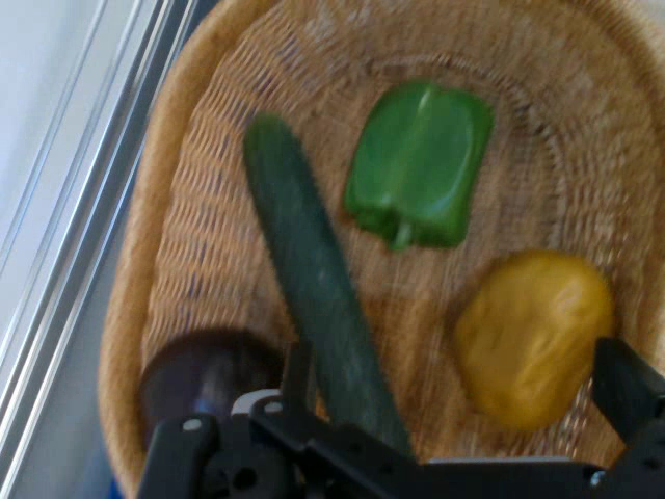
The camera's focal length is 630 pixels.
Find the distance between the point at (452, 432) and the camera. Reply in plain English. The point at (452, 432) sits 34.0 cm from the camera.
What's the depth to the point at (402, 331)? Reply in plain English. From where the picture was taken, the point at (402, 331) is about 35.5 cm away.
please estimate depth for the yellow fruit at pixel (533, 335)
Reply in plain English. The distance from the camera to the yellow fruit at pixel (533, 335) is 28.6 cm.
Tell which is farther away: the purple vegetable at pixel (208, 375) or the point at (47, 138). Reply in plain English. Depth comparison of the purple vegetable at pixel (208, 375) and the point at (47, 138): the farther is the point at (47, 138).
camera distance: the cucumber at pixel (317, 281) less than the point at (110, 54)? yes
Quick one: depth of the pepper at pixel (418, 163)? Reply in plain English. Relative to the camera, the pepper at pixel (418, 163) sits at a depth of 30.0 cm.
